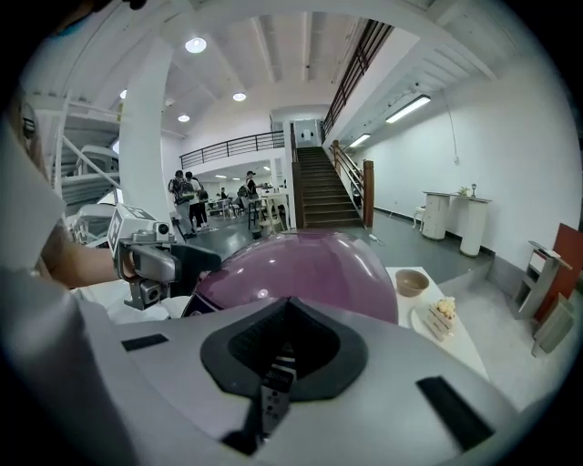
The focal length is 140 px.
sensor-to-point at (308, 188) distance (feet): 11.6
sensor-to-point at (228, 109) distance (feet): 17.2
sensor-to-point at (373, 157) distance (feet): 12.3
